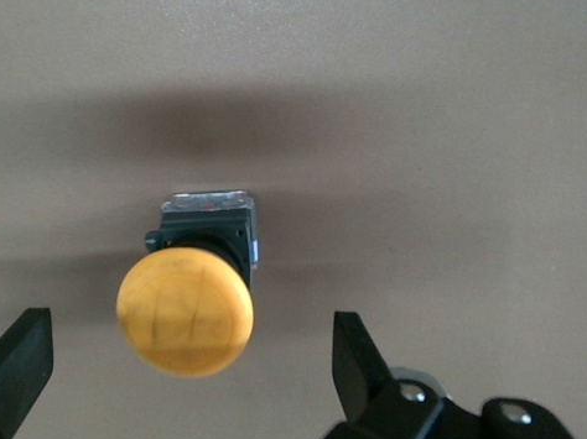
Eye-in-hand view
**Question:** Need to align with the yellow cap seen at (185, 306): what's my horizontal and vertical correction?
**Answer:** Left: 0.001 m, then up: 0.021 m.

